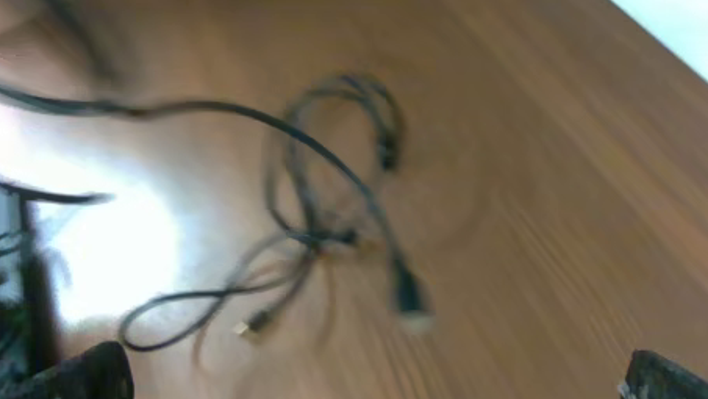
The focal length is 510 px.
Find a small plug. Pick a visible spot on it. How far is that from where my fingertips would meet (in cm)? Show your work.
Where the fingertips would meet: pixel (380, 376), depth: about 9.5 cm
Small plug: pixel (414, 313), depth: about 47.1 cm
Ahead = object depth - fingertip depth = 47.1 - 9.5 = 37.6 cm
Right of the fingertips: about 3.1 cm
Down from the fingertips: about 8.0 cm
Straight-line distance = sqrt(ahead^2 + right^2 + down^2) = sqrt(37.6^2 + 3.1^2 + 8.0^2) = 38.6 cm
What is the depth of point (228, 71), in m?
0.673
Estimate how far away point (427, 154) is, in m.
0.548
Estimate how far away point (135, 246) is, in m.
0.575
